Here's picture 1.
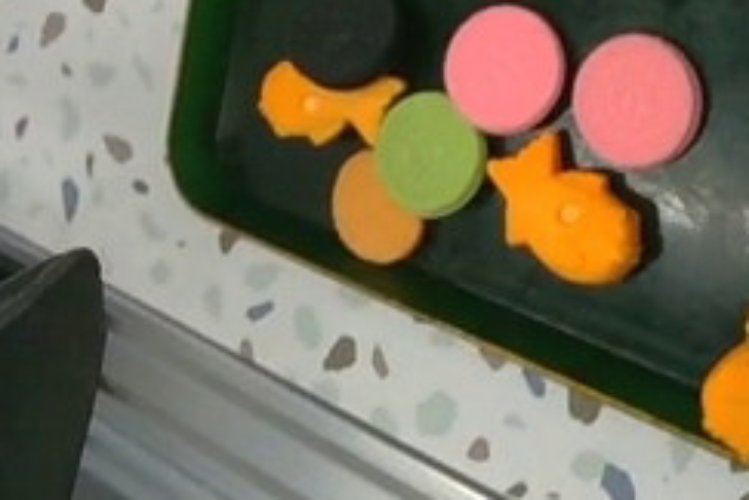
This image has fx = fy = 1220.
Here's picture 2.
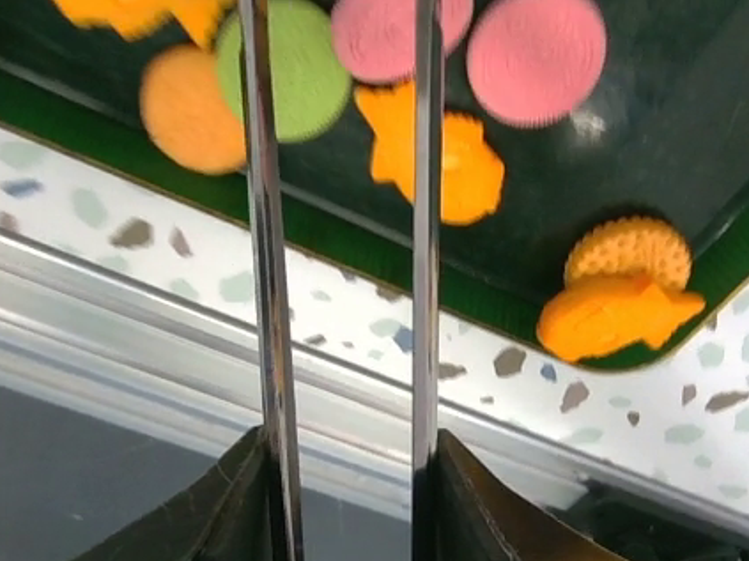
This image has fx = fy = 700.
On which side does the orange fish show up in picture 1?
right
